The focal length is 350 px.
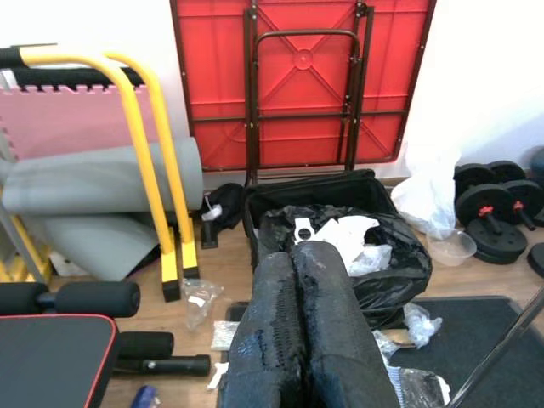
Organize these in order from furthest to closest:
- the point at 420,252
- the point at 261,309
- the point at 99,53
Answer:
the point at 420,252
the point at 99,53
the point at 261,309

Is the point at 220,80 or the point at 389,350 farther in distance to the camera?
the point at 220,80

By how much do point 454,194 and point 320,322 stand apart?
137.6 centimetres

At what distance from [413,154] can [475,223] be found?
34.8cm

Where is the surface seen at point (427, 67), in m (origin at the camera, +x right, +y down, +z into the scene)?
(0.544, -0.490, 1.237)

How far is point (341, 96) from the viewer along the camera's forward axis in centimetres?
121.6

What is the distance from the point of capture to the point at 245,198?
3.495 ft

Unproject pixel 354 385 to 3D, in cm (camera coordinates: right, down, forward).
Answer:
(1.4, 3.2, 6.0)

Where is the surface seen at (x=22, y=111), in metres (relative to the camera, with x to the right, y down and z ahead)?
(-0.821, -0.294, 1.096)

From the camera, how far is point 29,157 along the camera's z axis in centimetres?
117.8

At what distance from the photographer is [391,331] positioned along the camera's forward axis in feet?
3.130

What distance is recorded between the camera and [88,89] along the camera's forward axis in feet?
3.616

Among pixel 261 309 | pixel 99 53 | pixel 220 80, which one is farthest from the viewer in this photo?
pixel 220 80

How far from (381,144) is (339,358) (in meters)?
1.366

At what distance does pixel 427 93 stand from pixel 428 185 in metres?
0.347

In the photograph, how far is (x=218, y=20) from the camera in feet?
3.420

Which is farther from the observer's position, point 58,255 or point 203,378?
point 58,255

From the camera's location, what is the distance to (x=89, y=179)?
3.280 feet

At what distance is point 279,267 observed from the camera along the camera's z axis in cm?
8.8

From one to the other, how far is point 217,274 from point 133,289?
1.962 feet

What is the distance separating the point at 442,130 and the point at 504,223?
1.401 feet

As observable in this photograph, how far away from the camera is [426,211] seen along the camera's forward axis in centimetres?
129.5
